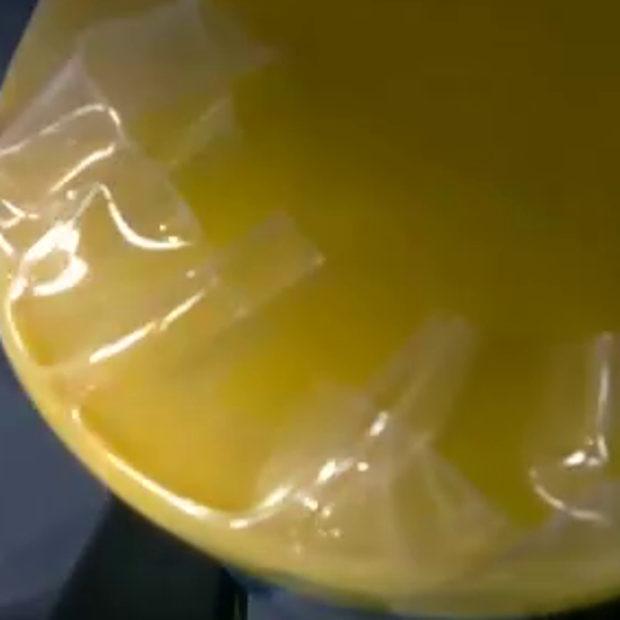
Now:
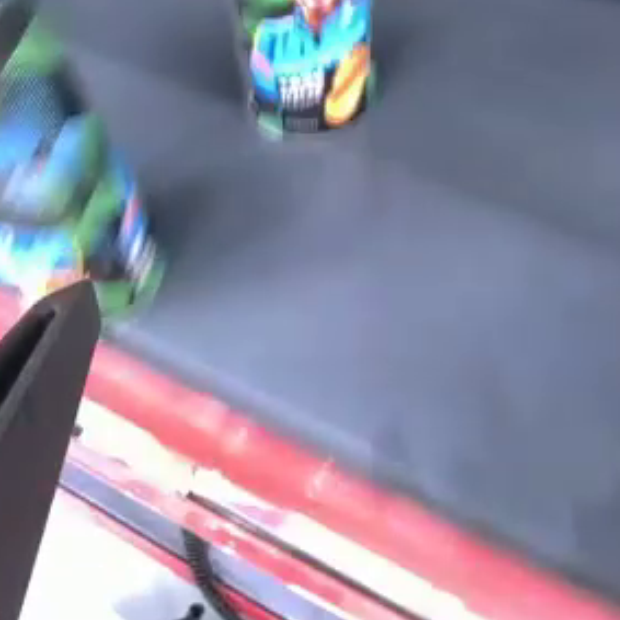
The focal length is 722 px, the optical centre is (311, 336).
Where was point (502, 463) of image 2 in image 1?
out of view
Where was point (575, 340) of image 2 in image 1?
out of view
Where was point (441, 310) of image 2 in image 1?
out of view
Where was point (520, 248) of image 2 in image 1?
out of view
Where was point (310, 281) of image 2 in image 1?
out of view
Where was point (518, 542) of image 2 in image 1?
out of view
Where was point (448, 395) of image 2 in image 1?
out of view
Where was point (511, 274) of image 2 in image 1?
out of view
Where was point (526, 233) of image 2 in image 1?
out of view
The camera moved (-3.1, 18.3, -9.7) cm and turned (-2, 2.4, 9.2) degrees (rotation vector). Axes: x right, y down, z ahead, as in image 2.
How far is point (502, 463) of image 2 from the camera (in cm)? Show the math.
Same point in image 1: out of view, so can't triangulate
Depth by eye: about 27.0 cm
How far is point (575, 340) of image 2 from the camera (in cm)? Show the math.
Same point in image 1: out of view, so can't triangulate
Depth by eye: about 29.2 cm
